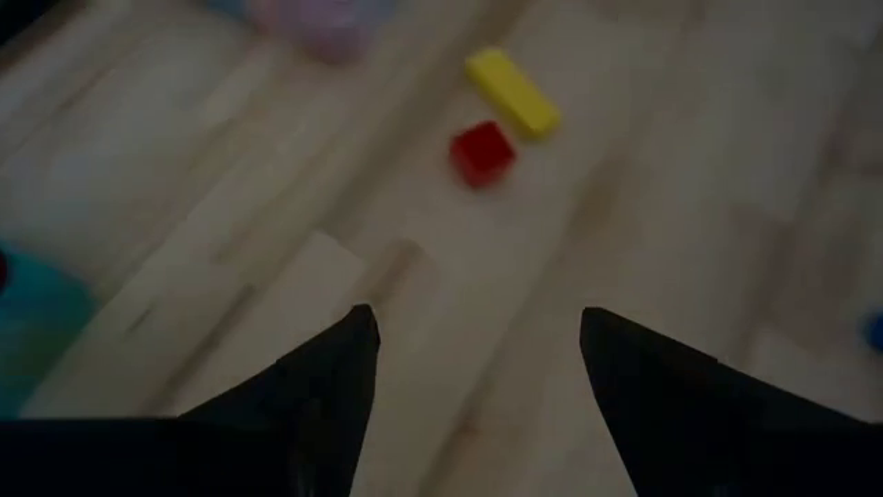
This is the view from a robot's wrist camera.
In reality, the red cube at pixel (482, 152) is 3.7 cm wide.
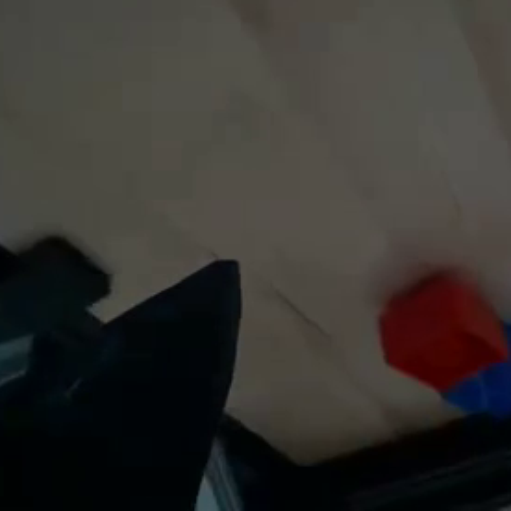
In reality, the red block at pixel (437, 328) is 4.1 cm wide.
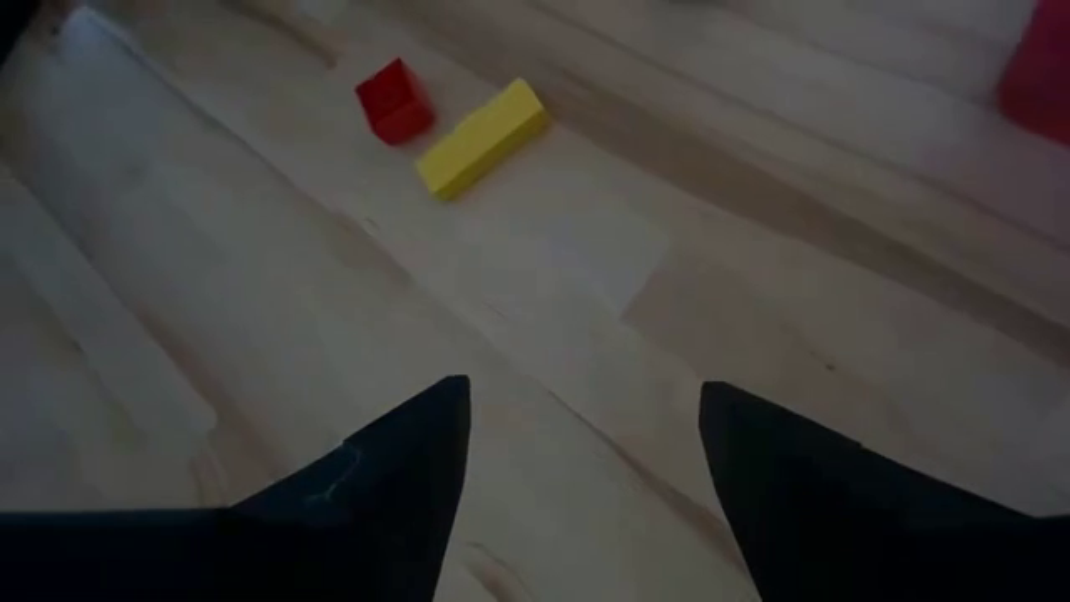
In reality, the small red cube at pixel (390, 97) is 3.3 cm wide.
